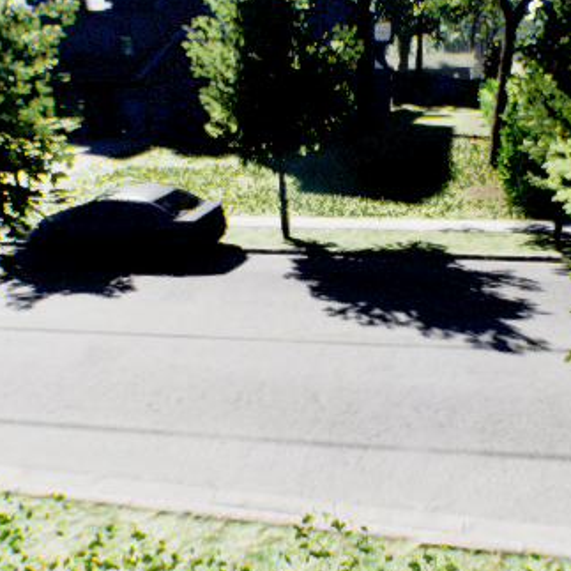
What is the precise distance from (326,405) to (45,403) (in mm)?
4001

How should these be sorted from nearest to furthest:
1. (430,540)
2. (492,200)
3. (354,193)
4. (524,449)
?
(430,540)
(524,449)
(492,200)
(354,193)

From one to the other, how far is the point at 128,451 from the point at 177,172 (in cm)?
1861

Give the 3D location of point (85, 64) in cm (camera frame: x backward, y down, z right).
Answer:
(-3405, -1281, -1126)

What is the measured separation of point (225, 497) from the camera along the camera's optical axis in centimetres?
633

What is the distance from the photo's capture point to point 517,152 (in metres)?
15.9

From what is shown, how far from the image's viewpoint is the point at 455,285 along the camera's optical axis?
11552mm

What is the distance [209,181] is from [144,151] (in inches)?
308

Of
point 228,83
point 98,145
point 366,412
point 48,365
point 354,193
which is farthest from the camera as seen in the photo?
point 98,145

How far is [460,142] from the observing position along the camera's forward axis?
27.4 meters

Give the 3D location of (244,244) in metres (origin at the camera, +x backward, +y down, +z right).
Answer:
(-15.10, -1.10, -0.98)

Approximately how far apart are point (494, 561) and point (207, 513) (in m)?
2.84

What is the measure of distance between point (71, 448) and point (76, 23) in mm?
32514

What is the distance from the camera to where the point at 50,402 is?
8592 millimetres

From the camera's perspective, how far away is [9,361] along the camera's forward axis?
32.6 feet

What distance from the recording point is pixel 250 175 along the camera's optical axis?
75.8ft

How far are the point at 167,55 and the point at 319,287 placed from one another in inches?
896

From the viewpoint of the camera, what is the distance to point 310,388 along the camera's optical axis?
27.1ft

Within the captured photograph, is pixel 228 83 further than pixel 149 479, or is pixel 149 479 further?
pixel 228 83

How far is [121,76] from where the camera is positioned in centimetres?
3270

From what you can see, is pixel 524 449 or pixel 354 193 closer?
pixel 524 449

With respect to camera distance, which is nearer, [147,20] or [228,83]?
[228,83]

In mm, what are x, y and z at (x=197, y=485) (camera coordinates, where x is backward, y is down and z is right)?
(-6574, 2223, -944)
